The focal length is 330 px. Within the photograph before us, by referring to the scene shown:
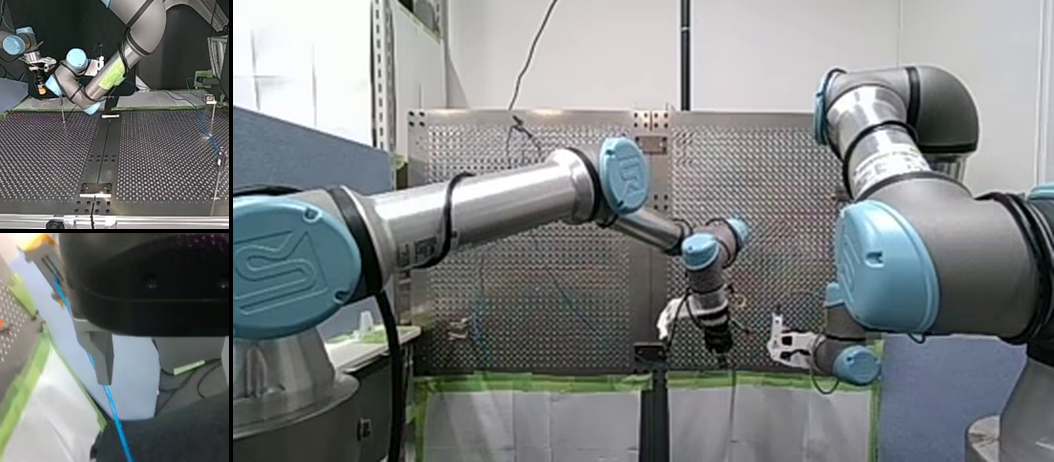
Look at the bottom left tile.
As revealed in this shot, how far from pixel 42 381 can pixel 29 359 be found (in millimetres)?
50

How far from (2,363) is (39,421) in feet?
0.400

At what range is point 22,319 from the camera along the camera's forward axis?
0.659 m

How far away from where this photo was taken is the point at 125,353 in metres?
1.094

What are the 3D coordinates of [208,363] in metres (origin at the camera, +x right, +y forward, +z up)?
(0.355, 1.220, -0.059)

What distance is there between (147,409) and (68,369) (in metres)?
0.398

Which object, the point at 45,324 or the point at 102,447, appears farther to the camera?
the point at 102,447

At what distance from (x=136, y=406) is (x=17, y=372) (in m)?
0.546

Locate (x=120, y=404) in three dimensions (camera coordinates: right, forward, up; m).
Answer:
(0.017, 0.965, -0.168)

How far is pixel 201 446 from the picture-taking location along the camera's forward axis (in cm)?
70.7

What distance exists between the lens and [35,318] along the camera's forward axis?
71.3cm

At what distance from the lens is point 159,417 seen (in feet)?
2.850

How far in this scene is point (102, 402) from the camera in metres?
0.899

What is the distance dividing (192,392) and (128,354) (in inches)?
10.58

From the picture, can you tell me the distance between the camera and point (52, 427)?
626 millimetres

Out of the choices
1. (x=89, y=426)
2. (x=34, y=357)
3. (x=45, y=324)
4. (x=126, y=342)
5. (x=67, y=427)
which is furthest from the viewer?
(x=126, y=342)

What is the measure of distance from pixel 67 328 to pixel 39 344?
0.588 feet

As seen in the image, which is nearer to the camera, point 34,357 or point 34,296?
point 34,357

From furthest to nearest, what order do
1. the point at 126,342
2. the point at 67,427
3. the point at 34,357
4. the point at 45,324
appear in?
the point at 126,342 > the point at 45,324 > the point at 67,427 > the point at 34,357

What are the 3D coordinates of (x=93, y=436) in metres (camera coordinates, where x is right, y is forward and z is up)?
(-0.052, 0.822, -0.223)

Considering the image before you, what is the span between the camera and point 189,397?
112.4 centimetres

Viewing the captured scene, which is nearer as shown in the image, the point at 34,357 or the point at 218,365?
the point at 34,357

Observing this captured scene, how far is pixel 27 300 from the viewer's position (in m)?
0.697
